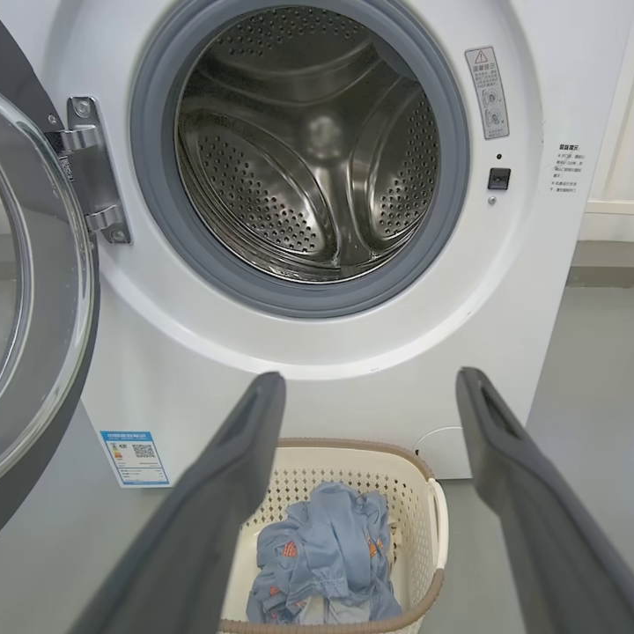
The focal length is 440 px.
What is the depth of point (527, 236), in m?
0.45
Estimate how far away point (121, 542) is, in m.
0.55
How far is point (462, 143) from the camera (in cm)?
42.0
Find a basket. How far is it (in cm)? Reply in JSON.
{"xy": [380, 468], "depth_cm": 54.2}
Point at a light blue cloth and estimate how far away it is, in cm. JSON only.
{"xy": [322, 560], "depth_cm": 42.6}
